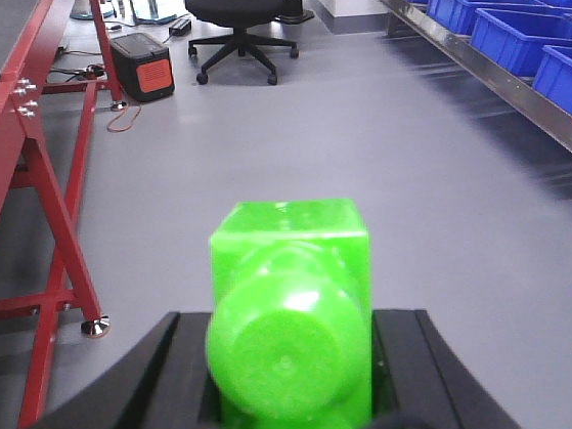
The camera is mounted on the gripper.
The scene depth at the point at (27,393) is 115.1 cm.
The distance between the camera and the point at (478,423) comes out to 7.6 cm.
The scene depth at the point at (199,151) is 216.9 cm.
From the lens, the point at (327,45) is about 311.2 cm away.
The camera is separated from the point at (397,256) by 170.0 cm.
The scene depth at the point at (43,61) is 115.3 cm.
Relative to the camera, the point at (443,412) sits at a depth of 7.9 cm.
